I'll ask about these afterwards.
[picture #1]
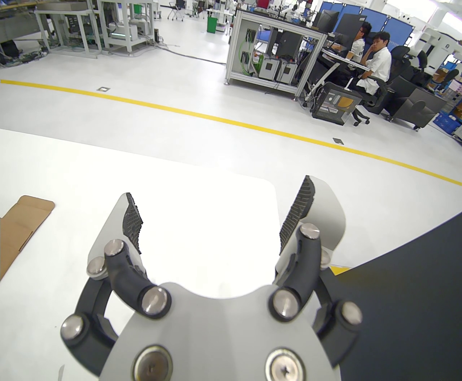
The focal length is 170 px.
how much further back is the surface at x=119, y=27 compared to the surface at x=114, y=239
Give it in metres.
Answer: 2.43
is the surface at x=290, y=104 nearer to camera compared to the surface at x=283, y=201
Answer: no
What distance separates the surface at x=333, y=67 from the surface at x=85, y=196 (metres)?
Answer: 2.90
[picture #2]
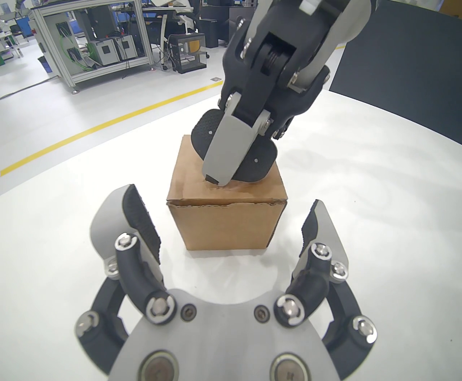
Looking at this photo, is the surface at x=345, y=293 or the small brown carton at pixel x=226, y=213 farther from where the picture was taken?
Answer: small brown carton at pixel x=226, y=213
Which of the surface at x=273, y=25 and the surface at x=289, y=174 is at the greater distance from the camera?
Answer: surface at x=289, y=174
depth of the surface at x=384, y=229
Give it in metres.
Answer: 0.19
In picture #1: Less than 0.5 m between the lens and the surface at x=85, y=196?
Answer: yes
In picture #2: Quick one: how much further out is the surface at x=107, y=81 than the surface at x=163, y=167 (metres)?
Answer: 2.08
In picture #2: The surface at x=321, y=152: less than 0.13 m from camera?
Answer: no
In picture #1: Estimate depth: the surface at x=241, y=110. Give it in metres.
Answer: 2.09
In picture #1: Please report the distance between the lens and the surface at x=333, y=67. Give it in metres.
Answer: 2.13
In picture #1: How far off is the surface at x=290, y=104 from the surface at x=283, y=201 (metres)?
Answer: 1.83
